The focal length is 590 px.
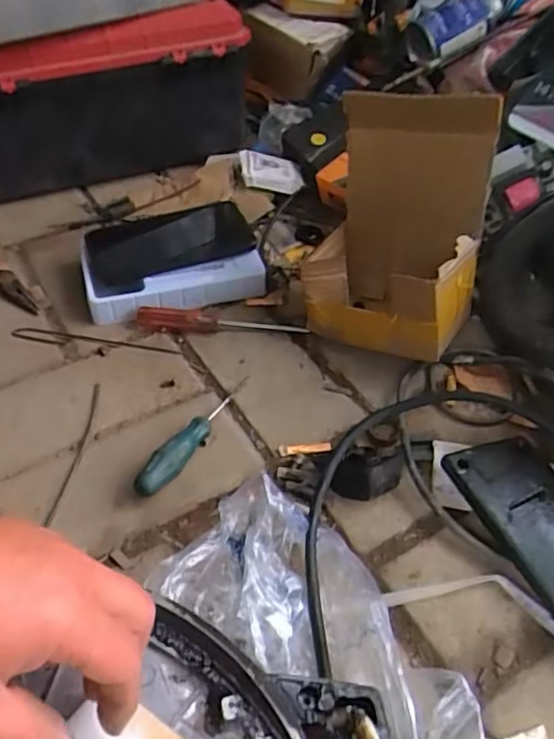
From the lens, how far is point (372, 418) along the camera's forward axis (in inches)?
18.01

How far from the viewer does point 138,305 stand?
577 mm

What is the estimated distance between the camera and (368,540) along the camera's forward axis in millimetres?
434

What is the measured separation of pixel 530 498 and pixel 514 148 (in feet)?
1.258

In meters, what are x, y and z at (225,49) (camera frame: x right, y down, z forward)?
(-0.059, -0.369, 0.684)

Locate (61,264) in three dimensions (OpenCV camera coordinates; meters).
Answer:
(-0.230, -0.112, 0.633)

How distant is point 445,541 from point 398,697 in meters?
0.138

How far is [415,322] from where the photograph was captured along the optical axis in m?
0.495

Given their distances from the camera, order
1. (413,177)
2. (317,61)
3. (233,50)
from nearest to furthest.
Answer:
1. (413,177)
2. (233,50)
3. (317,61)

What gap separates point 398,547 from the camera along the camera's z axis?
0.432 meters

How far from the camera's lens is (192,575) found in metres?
0.397

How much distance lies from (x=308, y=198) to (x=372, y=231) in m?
0.161

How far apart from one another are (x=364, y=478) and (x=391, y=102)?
0.309 meters

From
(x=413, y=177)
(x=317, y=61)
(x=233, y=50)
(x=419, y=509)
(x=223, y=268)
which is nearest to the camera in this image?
(x=419, y=509)

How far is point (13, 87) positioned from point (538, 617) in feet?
2.178

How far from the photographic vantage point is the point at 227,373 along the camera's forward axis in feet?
1.778

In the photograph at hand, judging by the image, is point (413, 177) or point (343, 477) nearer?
point (343, 477)

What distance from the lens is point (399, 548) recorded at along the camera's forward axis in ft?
1.417

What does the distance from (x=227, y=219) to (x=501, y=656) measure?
20.23 inches

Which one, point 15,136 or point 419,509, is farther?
point 15,136

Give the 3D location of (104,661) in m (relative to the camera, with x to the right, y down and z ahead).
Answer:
(-0.068, 0.114, 0.232)

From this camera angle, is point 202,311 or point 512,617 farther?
point 202,311

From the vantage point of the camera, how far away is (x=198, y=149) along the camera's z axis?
74.7 cm
